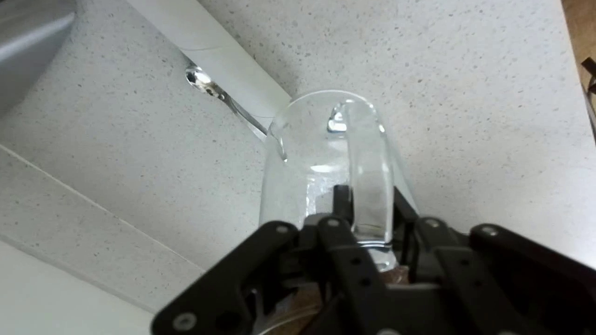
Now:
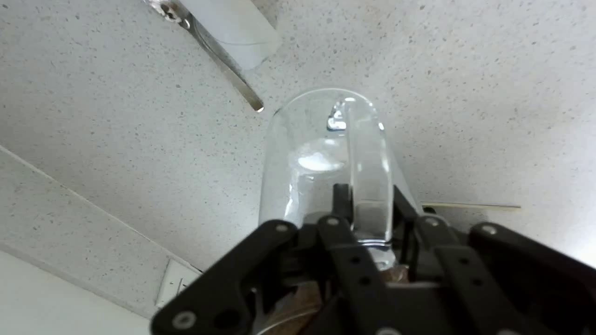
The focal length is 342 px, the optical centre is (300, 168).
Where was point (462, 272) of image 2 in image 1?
on the gripper
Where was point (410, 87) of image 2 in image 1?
[412, 141]
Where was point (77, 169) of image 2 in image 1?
[128, 203]
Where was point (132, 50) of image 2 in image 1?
[177, 115]
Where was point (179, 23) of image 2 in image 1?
[217, 97]
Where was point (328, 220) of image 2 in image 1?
on the gripper
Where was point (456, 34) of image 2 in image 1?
[449, 101]
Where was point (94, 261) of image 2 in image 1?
[142, 281]
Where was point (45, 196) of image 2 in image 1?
[102, 226]
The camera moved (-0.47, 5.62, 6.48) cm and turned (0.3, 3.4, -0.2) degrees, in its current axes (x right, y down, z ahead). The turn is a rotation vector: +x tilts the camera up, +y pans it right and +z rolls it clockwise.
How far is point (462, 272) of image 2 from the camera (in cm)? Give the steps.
In image 1: it moves with the camera, so can't triangulate
Depth ≈ 9.2 cm
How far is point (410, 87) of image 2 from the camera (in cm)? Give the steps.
In image 1: (412, 141)
Lens distortion: small
Without the rotation = (412, 141) rotated by (-0.3, -3.4, 0.2) degrees = (390, 144)
Shift in y = 144 − 87 = 57 px
Pixels from centre = 144 − 168 = -24 px
Depth = (focal length × move down − pixels from centre × move ahead) / shift = (342 × 5.62 − (-24) × 6.48) / 57 = (1922.04 − (-155.52)) / 57 = 2077.56 / 57 = 36.4 cm
